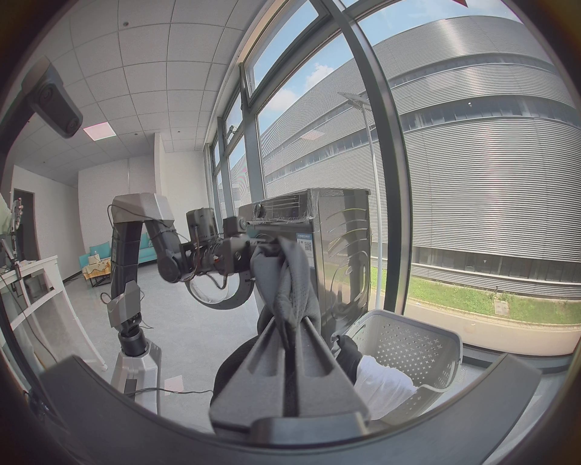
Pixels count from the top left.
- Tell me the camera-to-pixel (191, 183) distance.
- Roughly 4.00 m from the viewpoint.
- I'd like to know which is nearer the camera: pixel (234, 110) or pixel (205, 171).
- Pixel (234, 110) is closest.
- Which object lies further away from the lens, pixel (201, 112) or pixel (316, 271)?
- I'd go with pixel (201, 112).
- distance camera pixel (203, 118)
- Pixel (203, 118) sits about 2.63 m away.
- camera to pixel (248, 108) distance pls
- Depth: 1.61 m.
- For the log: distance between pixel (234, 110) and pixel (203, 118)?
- About 0.98 m.
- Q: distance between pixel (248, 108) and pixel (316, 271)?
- Around 2.09 m.
